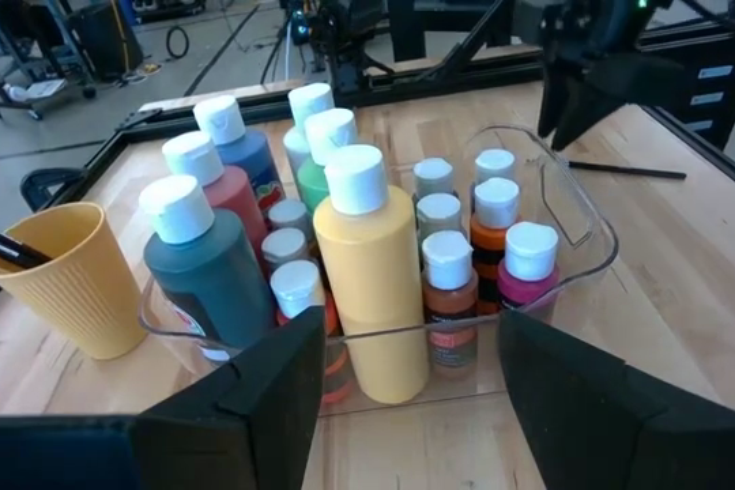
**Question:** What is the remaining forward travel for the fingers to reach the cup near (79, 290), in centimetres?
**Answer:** 17.8 centimetres in the pointing direction.

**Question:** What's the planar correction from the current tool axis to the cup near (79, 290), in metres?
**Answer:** It's 0.214 metres left and 0.075 metres down.

